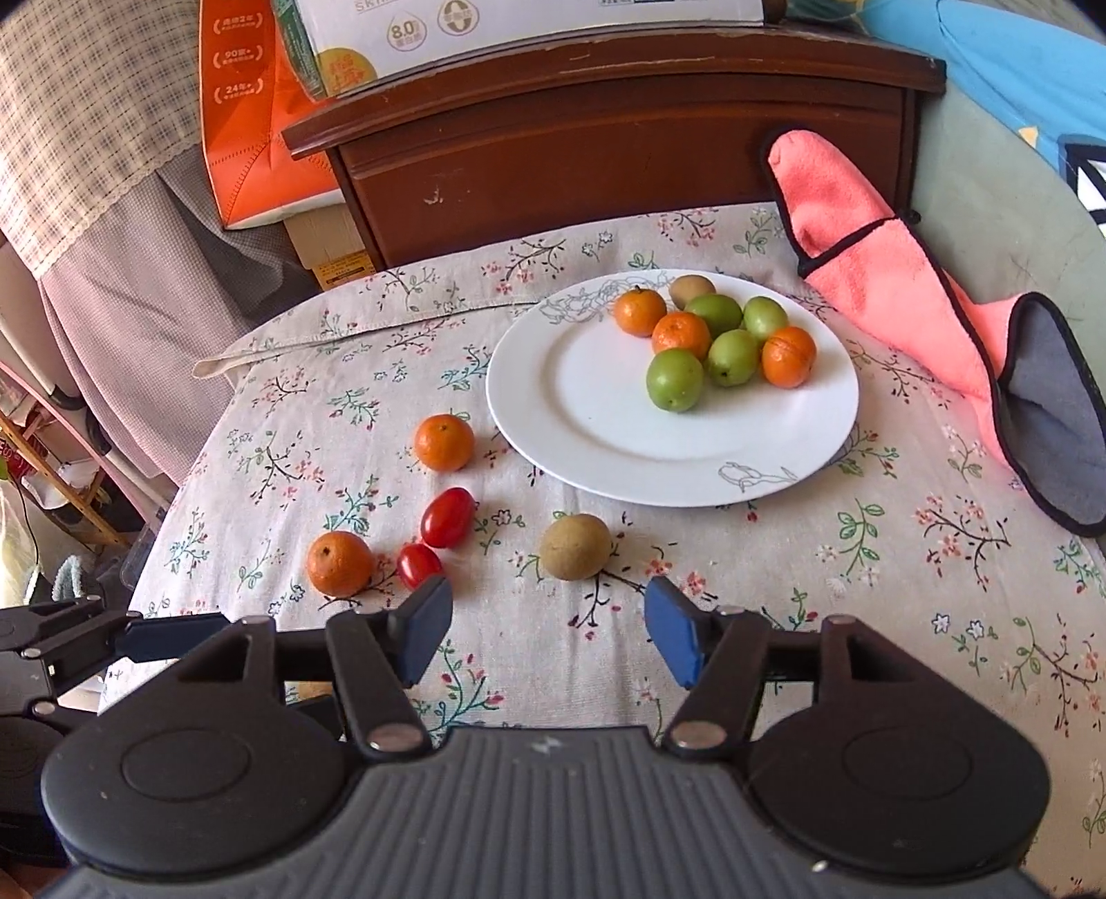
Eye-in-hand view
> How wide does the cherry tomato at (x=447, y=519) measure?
22mm
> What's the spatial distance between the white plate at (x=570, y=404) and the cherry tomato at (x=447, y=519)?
92mm
